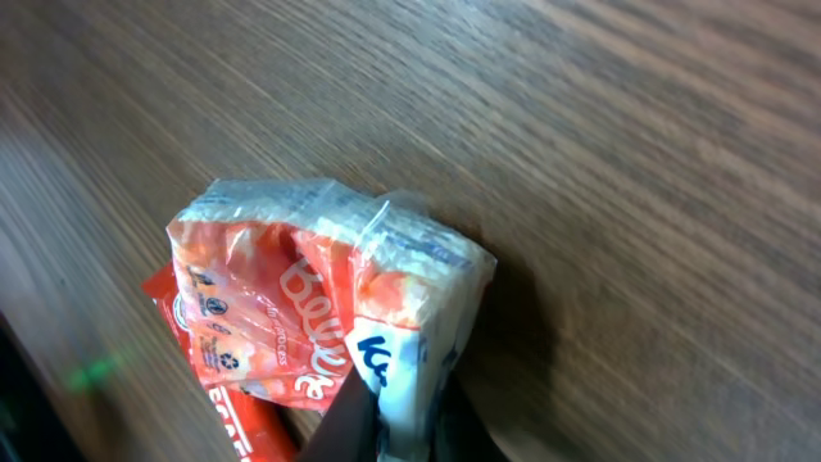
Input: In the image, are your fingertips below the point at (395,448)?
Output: No.
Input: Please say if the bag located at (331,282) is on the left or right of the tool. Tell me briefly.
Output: To reach the bag located at (331,282), the hand has to go left.
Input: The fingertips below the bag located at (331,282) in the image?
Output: Yes.
